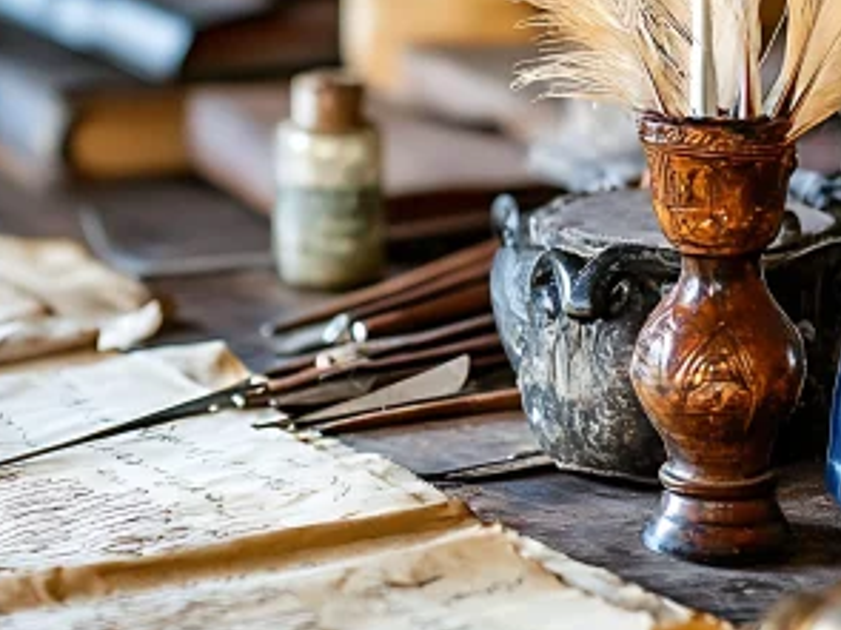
The wooden vase — real length (meters)? Just the number.
0.110
Not the length, the width: how wide is the wooden vase (meters)? Just the number.
0.040
i need the depth for the wooden vase
Give it in meters. Just the number.
1.141
